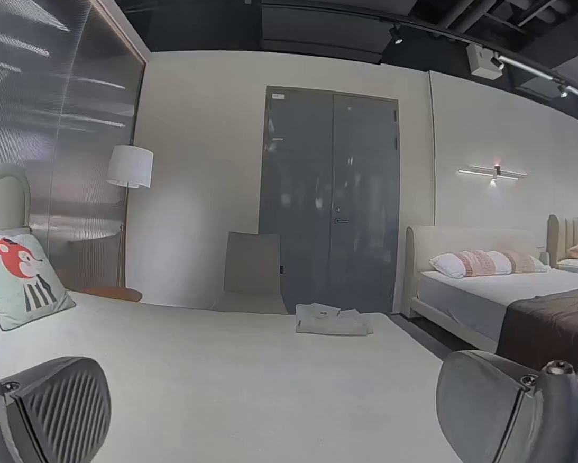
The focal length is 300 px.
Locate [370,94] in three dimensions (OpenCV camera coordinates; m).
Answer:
(0.900, -1.468, 2.965)

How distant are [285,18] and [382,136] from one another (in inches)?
61.19

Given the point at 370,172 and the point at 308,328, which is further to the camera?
the point at 370,172

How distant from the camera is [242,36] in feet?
9.340

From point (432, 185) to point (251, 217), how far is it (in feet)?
6.519

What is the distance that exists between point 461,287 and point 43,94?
3.259 meters

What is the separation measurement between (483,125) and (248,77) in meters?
2.855

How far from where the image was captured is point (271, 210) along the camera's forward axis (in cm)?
293.9

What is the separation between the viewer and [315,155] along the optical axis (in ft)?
9.681

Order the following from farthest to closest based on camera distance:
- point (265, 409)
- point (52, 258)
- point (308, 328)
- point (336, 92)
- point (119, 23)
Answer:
point (336, 92) > point (119, 23) > point (52, 258) > point (308, 328) > point (265, 409)

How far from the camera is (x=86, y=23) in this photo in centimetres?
157.9

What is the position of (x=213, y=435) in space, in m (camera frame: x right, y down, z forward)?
(-0.145, 0.408, 0.502)

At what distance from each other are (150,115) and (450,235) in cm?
340.1

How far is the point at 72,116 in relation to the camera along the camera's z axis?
1.711 metres

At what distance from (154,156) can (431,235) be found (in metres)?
2.942

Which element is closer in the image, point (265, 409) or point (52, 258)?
point (265, 409)

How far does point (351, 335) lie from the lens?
111.1 centimetres

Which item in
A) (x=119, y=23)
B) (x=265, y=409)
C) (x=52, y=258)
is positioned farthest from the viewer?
(x=119, y=23)

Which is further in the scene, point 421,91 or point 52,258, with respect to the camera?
point 421,91

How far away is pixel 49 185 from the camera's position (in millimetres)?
1553

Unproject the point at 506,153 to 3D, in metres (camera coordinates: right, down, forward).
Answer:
(2.771, -0.940, 3.083)

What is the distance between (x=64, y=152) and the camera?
1.690 metres

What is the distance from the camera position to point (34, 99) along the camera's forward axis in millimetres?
1263
